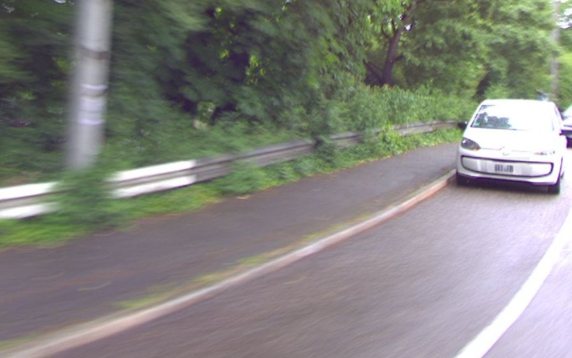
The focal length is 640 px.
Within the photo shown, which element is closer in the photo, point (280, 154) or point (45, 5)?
point (45, 5)

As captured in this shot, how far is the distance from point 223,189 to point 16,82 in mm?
3108

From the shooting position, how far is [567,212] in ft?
31.2

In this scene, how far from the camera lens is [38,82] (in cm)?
820

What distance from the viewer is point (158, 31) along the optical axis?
9.40 metres

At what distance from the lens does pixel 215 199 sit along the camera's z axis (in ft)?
27.4

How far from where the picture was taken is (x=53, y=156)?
25.1ft

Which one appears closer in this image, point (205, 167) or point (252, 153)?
point (205, 167)

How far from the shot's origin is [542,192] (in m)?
11.1

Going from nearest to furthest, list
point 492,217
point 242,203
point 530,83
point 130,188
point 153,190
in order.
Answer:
point 130,188 < point 153,190 < point 242,203 < point 492,217 < point 530,83

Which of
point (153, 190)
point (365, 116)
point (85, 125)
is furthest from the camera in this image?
point (365, 116)

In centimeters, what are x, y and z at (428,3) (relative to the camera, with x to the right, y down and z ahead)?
(491, -593, 2293)

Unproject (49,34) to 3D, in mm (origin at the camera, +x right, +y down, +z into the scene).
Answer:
(-2928, -1713, 7502)

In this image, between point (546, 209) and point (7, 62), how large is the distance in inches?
301

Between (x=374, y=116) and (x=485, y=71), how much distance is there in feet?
45.4

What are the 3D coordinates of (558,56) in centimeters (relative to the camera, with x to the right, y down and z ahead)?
(1217, -540, 3098)

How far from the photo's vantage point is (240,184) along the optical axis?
29.5 feet

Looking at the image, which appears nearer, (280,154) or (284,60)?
(280,154)

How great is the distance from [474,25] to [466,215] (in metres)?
16.9

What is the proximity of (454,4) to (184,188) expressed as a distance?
19197 mm

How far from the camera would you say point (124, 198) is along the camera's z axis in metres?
7.37

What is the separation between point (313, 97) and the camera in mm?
14113

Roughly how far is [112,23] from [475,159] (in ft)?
24.3
